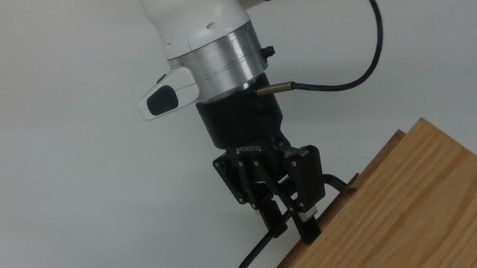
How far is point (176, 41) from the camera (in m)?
0.498
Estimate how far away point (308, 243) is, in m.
0.559
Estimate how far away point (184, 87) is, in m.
0.512
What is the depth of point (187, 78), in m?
0.506
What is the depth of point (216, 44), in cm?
48.7
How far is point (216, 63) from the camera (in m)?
0.492
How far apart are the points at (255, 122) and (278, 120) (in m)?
0.026
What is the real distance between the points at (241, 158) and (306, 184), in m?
0.079
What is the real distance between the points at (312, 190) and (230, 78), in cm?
13.9
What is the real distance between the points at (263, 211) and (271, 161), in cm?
8.2
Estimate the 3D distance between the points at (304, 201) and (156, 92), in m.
0.173
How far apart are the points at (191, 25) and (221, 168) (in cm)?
18.0
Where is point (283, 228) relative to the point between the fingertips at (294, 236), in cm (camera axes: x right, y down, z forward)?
-0.8, -0.6, 2.2
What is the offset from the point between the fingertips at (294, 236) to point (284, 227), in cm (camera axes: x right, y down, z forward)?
-0.6, -0.8, 2.3
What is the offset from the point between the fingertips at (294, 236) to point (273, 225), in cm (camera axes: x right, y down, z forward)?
-2.0, -1.0, 1.5
